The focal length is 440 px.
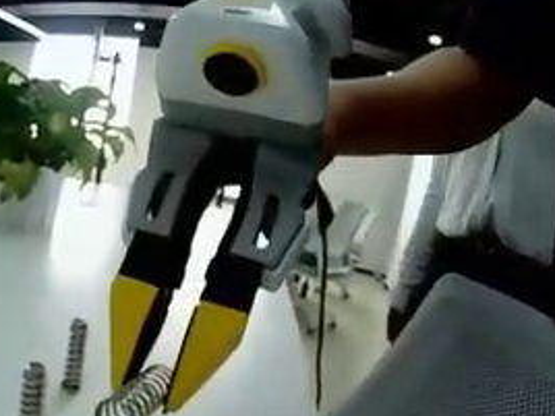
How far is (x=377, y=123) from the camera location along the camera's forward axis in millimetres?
305

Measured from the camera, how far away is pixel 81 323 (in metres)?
0.28

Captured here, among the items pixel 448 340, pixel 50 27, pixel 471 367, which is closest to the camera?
pixel 471 367

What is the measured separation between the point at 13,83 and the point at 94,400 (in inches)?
26.05

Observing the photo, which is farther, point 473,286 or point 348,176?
point 348,176

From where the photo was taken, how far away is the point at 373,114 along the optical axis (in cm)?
30.1

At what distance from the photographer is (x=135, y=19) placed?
498.4cm

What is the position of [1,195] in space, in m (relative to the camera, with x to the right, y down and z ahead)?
(-0.493, -0.034, 0.673)

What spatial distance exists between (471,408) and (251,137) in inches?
8.78

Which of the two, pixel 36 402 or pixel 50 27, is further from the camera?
pixel 50 27

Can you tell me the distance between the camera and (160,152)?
202mm

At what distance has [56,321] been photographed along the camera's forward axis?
0.38m

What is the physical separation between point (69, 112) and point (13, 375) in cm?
58.0

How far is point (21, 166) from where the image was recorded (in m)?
0.68

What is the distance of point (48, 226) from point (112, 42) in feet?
16.31

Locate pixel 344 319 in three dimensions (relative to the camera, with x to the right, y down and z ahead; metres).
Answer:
(0.582, 0.874, 3.474)

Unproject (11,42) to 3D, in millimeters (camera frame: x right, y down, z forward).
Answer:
(-3362, -2416, 4820)

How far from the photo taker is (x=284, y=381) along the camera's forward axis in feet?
1.31

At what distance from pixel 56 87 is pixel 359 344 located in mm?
2712

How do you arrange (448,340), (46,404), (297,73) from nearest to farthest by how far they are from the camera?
(297,73), (46,404), (448,340)

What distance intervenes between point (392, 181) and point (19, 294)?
4817 millimetres

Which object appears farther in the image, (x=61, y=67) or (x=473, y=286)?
(x=61, y=67)

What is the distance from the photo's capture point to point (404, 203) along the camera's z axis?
4.95 metres
